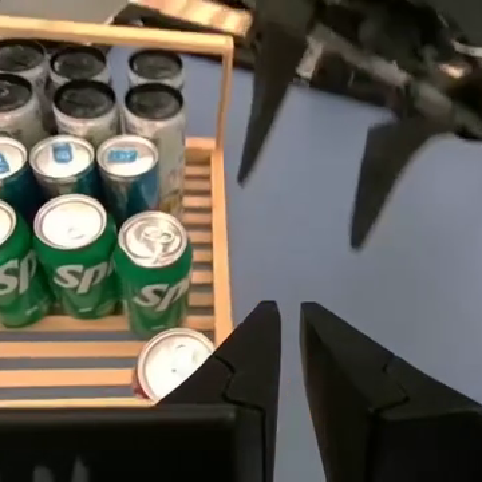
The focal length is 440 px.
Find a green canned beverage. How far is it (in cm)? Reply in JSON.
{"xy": [74, 226], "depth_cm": 34.1}
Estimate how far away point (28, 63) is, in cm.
39.9
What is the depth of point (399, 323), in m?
0.480
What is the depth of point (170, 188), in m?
0.442
